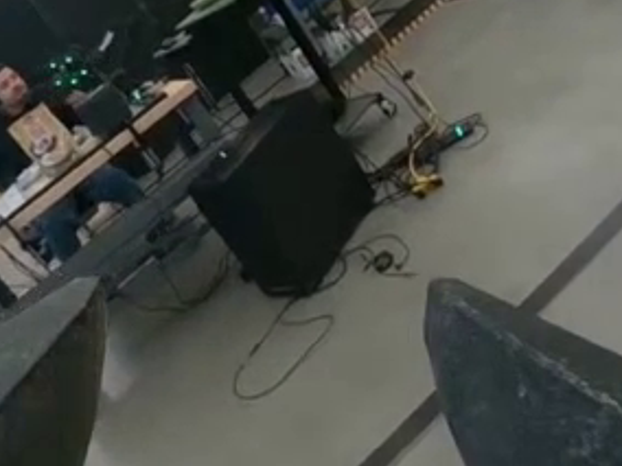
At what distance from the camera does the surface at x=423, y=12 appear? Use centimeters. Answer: 463 centimeters
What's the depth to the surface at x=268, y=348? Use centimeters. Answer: 257 centimeters
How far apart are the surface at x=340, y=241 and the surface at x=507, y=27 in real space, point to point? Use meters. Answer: 1.66 meters
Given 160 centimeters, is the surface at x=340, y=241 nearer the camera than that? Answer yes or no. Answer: no
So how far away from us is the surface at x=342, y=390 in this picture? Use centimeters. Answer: 218 centimeters
